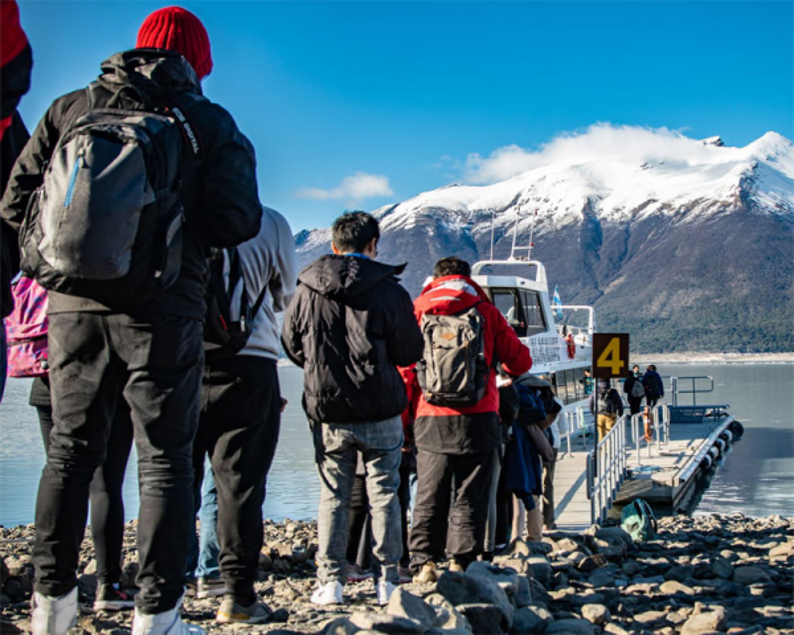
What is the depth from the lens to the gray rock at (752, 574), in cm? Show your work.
Edge pixels: (733, 576), (769, 575)
Actual size parallel to the image plane ≈ 22.2 cm
Size in the image = √((769 - 733)² + (576 - 575)²) = 36 px
Focal length ≈ 870 px
Depth = focal length × actual size / size in the image = 870 × 22.2 / 36 = 536.5 cm
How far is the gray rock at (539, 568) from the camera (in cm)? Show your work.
Edge pixels: (544, 556), (544, 585)
Actual size parallel to the image plane ≈ 15.1 cm
Size in the image = 585 - 556 = 29 px
Depth = focal length × actual size / size in the image = 870 × 15.1 / 29 = 453.0 cm
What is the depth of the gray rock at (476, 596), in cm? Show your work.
Edge pixels: (448, 570), (505, 632)
Actual size parallel to the image plane ≈ 31.6 cm
Size in the image = √((505 - 448)² + (632 - 570)²) = 84 px
Depth = focal length × actual size / size in the image = 870 × 31.6 / 84 = 327.3 cm
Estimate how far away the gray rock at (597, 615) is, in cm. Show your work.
Edge pixels: (581, 614), (610, 614)
Actual size parallel to the image plane ≈ 12.1 cm
Size in the image = 610 - 581 = 29 px
Depth = focal length × actual size / size in the image = 870 × 12.1 / 29 = 363.0 cm
